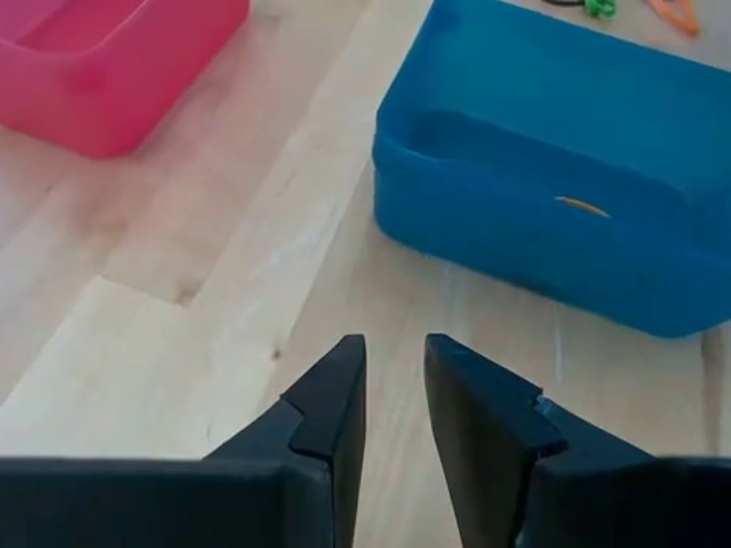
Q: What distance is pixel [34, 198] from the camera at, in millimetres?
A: The camera is 237 mm from pixel [34, 198].
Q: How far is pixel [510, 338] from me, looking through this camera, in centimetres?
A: It's 23 cm away.
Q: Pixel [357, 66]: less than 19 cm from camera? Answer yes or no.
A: No.
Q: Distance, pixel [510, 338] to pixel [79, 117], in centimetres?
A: Looks like 23 cm.
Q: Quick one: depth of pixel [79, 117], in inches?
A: Its depth is about 9 in.
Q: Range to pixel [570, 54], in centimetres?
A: It's 27 cm away.
